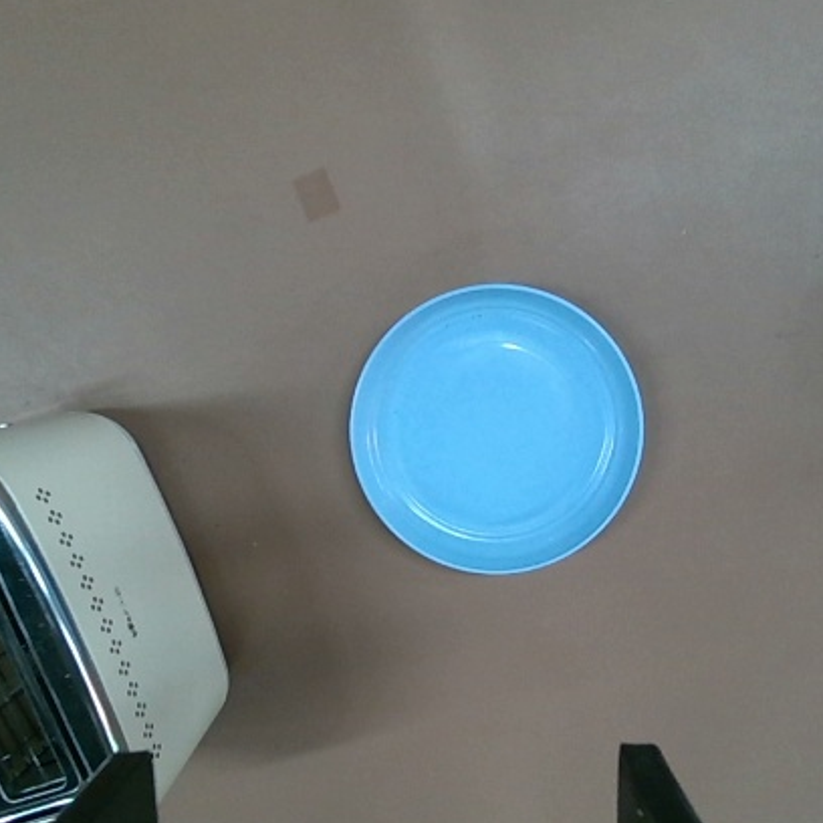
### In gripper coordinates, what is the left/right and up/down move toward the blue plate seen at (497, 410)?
Shift 4.8 centimetres right and 6.9 centimetres up.

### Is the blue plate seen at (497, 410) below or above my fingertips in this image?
The blue plate seen at (497, 410) appears above the fingertips in the image.

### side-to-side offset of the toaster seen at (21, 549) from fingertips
It comes to 20.2 centimetres left.

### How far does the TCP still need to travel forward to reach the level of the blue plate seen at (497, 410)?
It's 38.6 centimetres.

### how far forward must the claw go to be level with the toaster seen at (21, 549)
The toaster seen at (21, 549): 22.8 centimetres.

